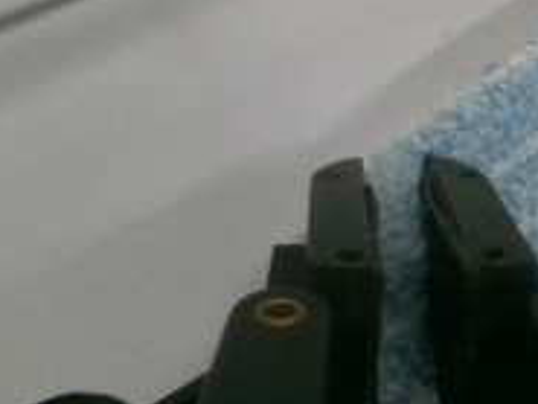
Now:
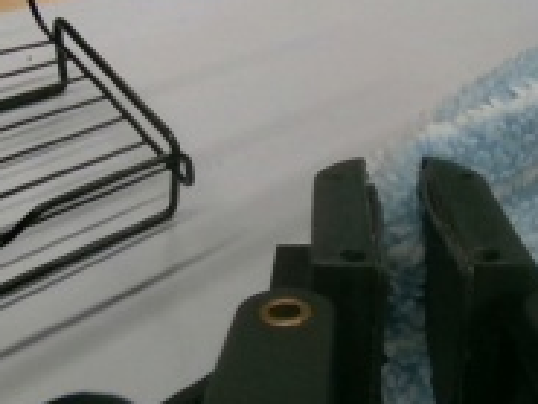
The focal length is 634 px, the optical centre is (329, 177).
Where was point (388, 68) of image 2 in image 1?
out of view
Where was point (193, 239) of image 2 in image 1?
out of view
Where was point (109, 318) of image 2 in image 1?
[73, 24]
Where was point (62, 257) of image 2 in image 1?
out of view
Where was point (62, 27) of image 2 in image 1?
out of view
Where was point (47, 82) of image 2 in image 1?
out of view
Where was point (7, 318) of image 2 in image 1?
out of view
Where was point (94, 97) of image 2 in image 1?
out of view
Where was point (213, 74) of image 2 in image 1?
out of view
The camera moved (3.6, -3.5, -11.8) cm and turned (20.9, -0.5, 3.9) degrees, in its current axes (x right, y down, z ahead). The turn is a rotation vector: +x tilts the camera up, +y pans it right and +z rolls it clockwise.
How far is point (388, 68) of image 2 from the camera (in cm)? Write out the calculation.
Same point in image 1: out of view, so can't triangulate
Depth ~ 40.3 cm
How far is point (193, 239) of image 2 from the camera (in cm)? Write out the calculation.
Same point in image 1: out of view, so can't triangulate
Depth ~ 27.8 cm
